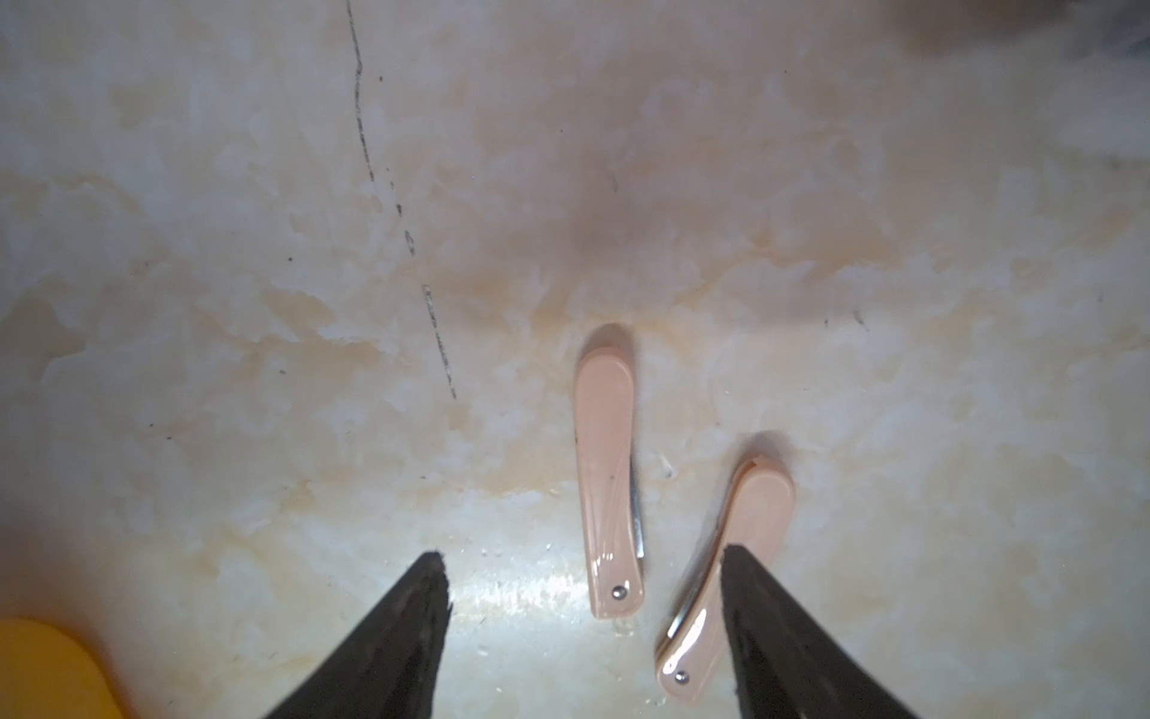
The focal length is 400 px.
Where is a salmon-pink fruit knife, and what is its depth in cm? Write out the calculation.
Position in the image: (604, 378)
Edges: (601, 348), (614, 618)
Apparent size = √((614 - 601)² + (618 - 348)²) = 270 px
Real size ≈ 10.6 cm
Depth = focal length · real size / apparent size = 400 · 10.6 / 270 = 15.7 cm
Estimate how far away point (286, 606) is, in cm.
17.6
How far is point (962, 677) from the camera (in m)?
0.165
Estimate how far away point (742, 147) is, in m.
0.145
